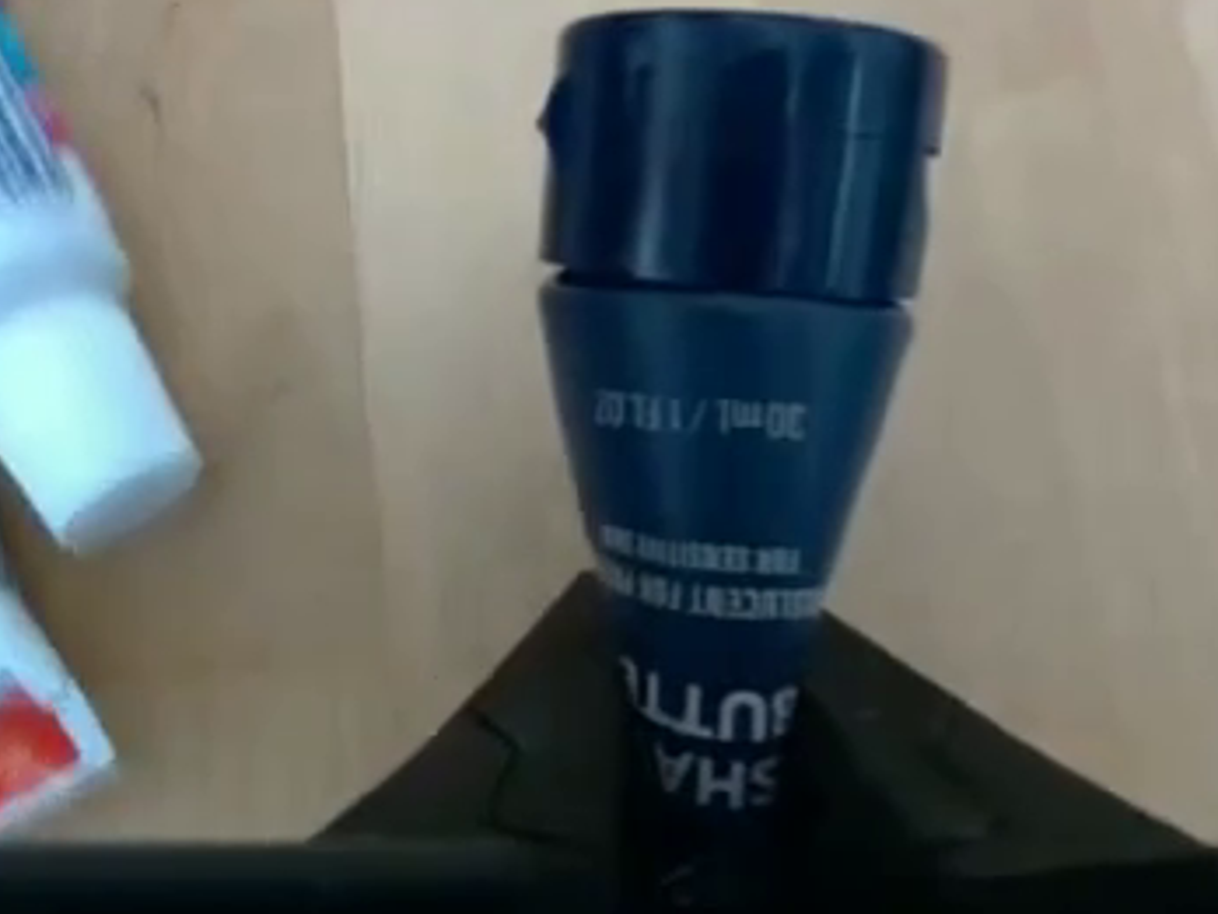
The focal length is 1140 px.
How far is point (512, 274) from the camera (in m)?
0.119
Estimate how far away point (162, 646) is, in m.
0.115
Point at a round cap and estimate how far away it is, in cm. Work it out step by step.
Location: (743, 134)
Opposite edges: (542, 136), (926, 167)
Size in the image = √((926 − 542)² + (167 − 136)²) = 385 px
Actual size ≈ 2.5 cm
Distance from the camera = focal length × actual size ÷ size in the image = 1140 × 2.5 ÷ 385 = 7.4 cm
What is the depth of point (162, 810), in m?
0.113
